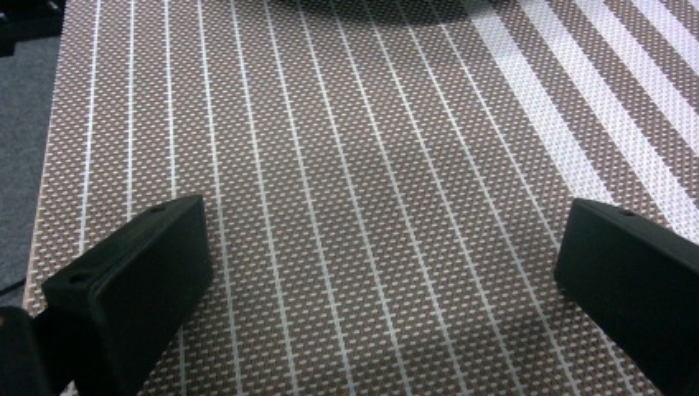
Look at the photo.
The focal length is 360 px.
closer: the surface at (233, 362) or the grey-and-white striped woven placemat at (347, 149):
The surface at (233, 362)
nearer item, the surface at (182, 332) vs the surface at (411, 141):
The surface at (182, 332)
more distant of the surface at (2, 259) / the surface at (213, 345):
The surface at (2, 259)
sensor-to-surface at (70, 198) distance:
0.10 m
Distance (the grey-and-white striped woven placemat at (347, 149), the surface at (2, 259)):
0.97 m
